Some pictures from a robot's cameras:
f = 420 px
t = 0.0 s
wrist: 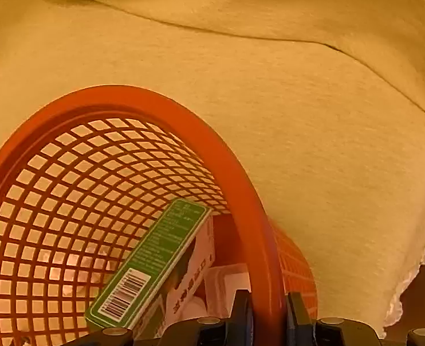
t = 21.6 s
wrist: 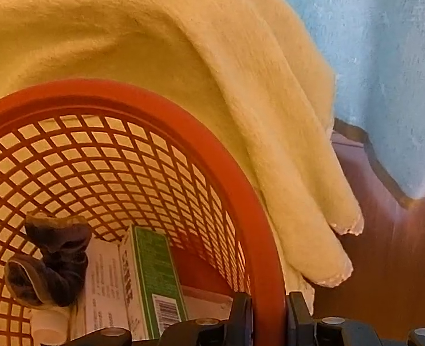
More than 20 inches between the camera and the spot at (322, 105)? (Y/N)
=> N
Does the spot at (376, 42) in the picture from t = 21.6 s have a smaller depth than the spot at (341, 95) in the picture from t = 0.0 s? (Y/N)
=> N
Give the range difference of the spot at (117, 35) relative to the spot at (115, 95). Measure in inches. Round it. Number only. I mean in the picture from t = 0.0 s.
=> 11
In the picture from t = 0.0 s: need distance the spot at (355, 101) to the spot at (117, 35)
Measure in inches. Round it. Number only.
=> 11
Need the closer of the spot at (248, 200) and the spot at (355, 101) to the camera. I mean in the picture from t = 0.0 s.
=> spot at (248, 200)
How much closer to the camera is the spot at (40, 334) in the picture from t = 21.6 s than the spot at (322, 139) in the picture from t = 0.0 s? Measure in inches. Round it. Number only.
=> 5
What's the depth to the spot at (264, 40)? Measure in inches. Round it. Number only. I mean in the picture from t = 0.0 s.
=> 15
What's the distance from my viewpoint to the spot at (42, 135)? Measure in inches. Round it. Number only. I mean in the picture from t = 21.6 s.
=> 7
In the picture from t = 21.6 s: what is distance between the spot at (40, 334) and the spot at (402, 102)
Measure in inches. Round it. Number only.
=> 17
